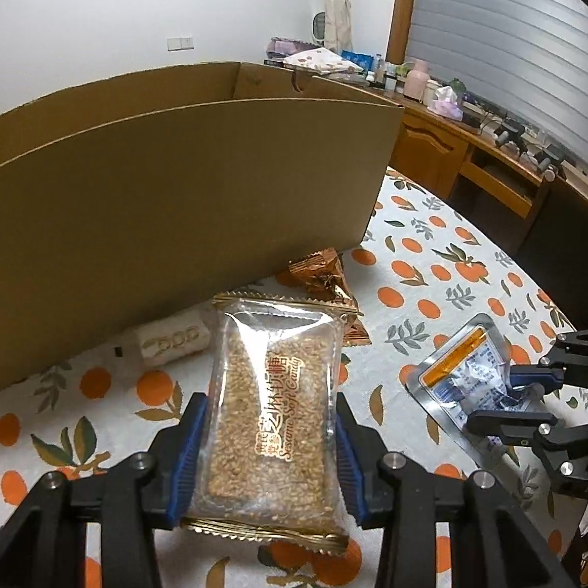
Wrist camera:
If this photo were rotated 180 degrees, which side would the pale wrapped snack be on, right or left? Right.
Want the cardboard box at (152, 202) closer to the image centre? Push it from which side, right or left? Left.
